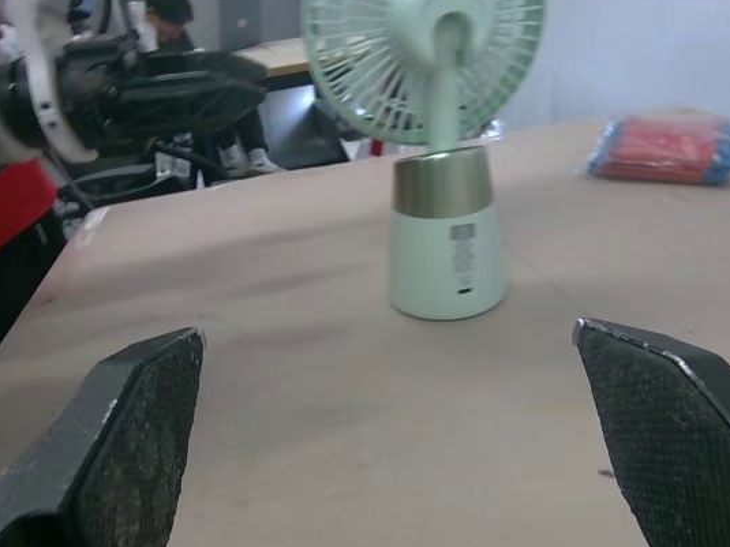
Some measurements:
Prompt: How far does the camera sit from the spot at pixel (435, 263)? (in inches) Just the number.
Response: 12.8

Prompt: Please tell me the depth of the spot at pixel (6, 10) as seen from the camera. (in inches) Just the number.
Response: 10.9

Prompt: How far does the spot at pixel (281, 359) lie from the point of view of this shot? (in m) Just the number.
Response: 0.324

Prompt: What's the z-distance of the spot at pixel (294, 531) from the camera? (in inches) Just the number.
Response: 8.5

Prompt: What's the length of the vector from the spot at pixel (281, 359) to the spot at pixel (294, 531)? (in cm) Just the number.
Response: 12.2

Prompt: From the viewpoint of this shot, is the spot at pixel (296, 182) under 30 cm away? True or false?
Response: False

